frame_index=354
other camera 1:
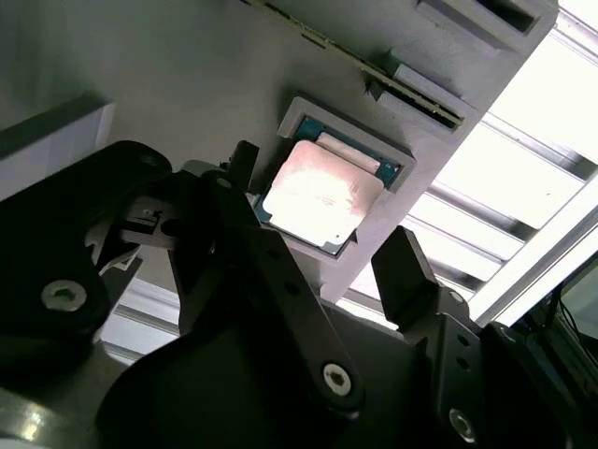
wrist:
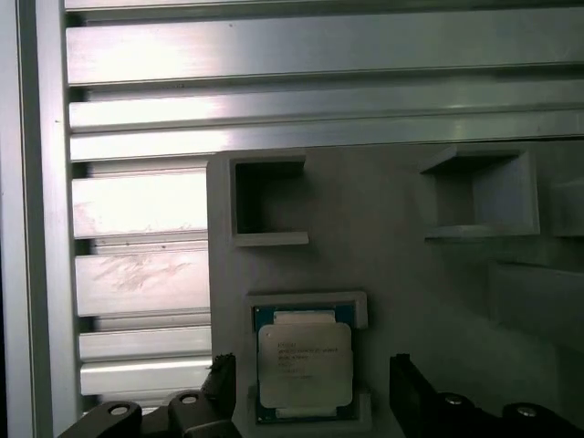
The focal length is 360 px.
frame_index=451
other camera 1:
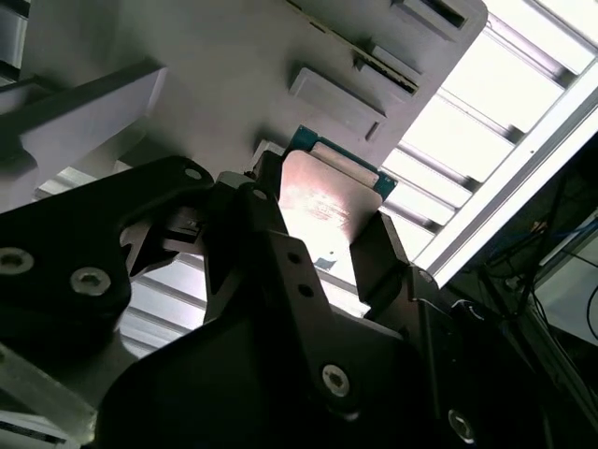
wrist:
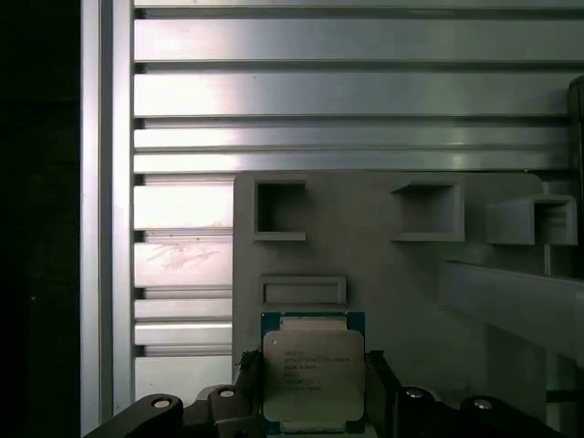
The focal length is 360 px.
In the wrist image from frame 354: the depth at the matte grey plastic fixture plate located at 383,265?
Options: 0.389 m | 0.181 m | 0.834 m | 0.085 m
0.181 m
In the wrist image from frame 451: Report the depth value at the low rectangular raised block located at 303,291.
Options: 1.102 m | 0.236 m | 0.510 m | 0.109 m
0.236 m
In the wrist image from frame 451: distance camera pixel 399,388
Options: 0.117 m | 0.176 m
0.117 m
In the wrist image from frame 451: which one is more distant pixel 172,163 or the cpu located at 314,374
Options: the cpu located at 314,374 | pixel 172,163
pixel 172,163
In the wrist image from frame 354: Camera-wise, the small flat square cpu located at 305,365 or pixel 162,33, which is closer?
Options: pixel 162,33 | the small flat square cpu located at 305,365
the small flat square cpu located at 305,365
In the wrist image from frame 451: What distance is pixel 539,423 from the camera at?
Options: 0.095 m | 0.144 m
0.095 m
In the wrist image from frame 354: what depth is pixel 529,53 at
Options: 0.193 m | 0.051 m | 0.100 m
0.193 m
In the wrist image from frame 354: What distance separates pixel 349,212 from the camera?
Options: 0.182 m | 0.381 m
0.182 m
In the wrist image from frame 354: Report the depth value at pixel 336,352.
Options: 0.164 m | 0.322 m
0.164 m
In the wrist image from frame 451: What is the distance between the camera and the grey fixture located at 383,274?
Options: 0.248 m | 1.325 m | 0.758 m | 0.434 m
0.248 m
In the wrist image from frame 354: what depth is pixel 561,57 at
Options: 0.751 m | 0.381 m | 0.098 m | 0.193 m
0.193 m
